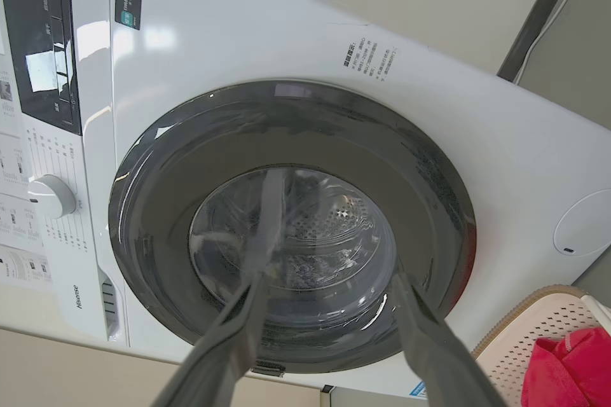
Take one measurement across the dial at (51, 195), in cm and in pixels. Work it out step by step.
Real span ≈ 5.3 cm
Edge pixels: (42, 176), (61, 217)
Apparent span = sqrt((61 - 42)^2 + (217 - 176)^2) = 45 px
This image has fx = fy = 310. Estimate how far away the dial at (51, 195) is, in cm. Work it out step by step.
Depth = focal length * real span / apparent span = 310 * 5.3 / 45 = 36.5 cm
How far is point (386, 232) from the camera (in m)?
0.413
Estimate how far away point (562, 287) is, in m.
0.384
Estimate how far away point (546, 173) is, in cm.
36.7
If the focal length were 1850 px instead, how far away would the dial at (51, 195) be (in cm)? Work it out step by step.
Depth = focal length * real span / apparent span = 1850 * 5.3 / 45 = 217.9 cm
